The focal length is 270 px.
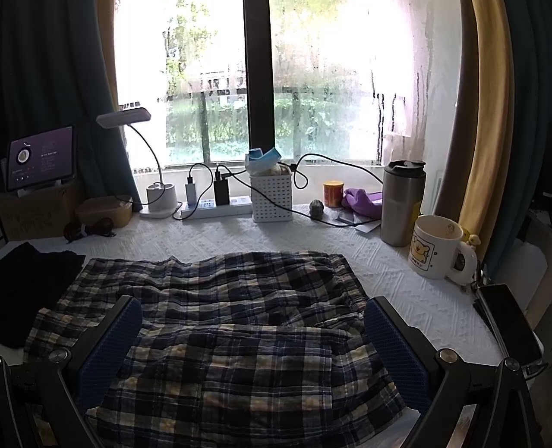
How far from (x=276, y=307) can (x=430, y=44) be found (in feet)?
2.741

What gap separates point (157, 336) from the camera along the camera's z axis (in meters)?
0.267

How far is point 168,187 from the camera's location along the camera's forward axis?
68.2 centimetres

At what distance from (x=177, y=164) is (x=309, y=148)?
1.263 feet

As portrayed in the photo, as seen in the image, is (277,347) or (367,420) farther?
(277,347)

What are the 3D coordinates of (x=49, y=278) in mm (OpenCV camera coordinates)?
(-431, 109, 365)

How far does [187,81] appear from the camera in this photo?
629 millimetres

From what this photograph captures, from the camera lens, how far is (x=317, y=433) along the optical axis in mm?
177

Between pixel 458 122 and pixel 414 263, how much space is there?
49.9cm

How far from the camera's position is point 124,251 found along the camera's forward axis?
503mm

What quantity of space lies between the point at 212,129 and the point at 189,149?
90mm

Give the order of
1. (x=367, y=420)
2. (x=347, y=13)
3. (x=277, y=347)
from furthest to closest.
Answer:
(x=347, y=13) → (x=277, y=347) → (x=367, y=420)

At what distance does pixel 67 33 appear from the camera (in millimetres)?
392

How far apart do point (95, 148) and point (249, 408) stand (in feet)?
2.336

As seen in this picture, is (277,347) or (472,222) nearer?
(277,347)

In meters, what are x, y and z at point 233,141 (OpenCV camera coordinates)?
(-0.117, -0.234, 0.721)

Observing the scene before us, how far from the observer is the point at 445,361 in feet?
0.204

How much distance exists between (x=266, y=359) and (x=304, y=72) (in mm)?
654

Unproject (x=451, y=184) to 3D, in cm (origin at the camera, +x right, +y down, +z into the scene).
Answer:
(53.4, -11.7, 67.1)

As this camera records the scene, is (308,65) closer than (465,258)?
No

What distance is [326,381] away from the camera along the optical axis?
8.41 inches

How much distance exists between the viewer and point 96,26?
381mm

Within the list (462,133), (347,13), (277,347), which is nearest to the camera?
(277,347)
